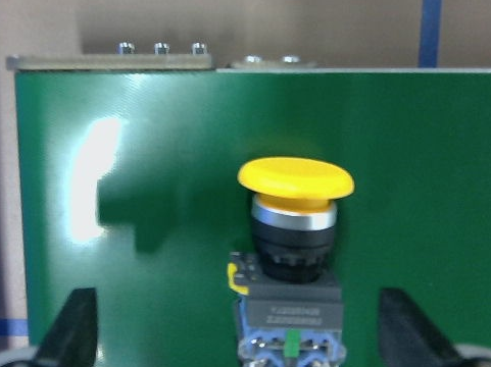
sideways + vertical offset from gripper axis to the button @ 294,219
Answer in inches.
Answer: right 0.8in / up 0.9in
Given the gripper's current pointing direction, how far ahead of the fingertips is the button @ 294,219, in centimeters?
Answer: 1.5cm
